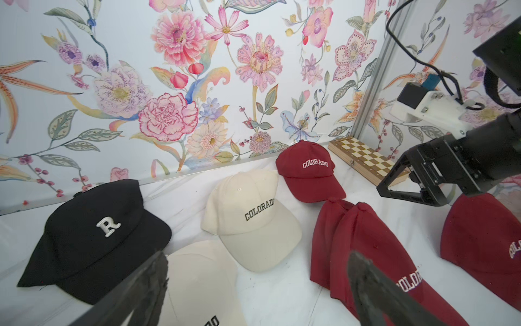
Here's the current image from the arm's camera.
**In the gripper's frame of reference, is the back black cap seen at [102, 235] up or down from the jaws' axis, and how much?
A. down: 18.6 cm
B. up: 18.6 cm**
A. down: 18.6 cm

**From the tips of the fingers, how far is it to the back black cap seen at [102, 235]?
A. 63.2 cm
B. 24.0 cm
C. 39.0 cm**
C. 39.0 cm

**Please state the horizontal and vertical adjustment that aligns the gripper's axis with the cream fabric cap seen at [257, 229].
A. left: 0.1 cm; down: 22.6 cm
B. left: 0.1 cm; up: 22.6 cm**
A. left: 0.1 cm; down: 22.6 cm

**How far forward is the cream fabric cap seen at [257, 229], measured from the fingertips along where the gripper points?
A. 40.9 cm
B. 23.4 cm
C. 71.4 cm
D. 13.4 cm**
B. 23.4 cm

